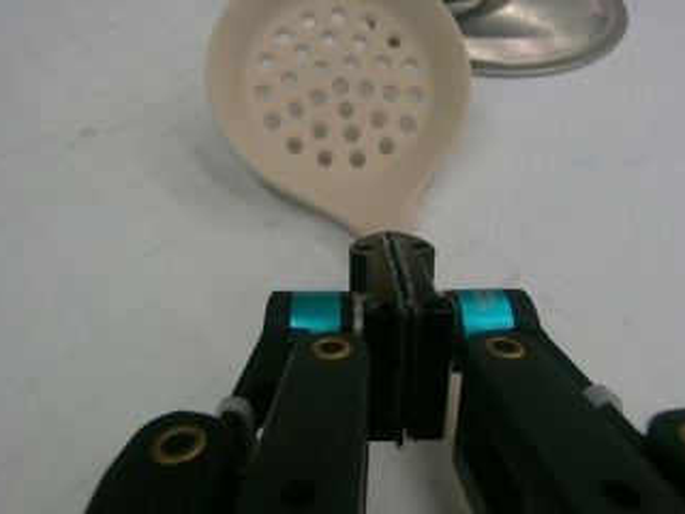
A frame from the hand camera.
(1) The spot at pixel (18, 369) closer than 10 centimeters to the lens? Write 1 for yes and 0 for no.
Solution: 0
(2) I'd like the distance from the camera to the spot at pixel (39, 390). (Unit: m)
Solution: 0.141
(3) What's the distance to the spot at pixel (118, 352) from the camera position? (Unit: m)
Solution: 0.147
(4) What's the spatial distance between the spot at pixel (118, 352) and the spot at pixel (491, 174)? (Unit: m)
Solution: 0.152
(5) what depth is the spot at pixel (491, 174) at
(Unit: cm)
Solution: 18.8
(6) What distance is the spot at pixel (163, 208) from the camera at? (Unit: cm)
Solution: 18.4
